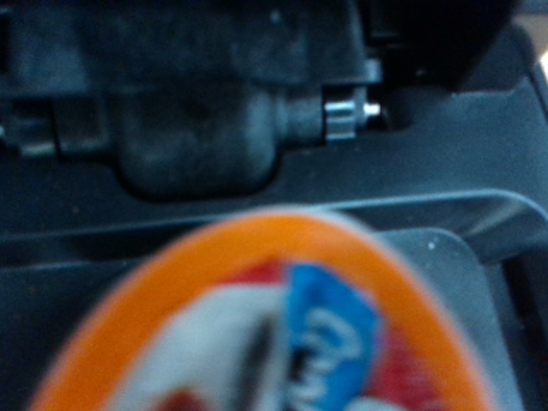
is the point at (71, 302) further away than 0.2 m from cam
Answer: No
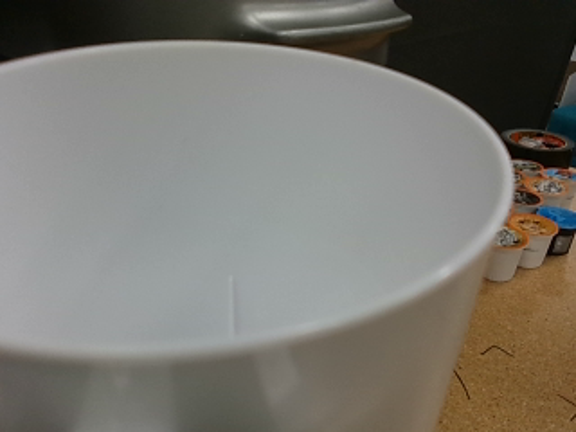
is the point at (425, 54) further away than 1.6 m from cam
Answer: No
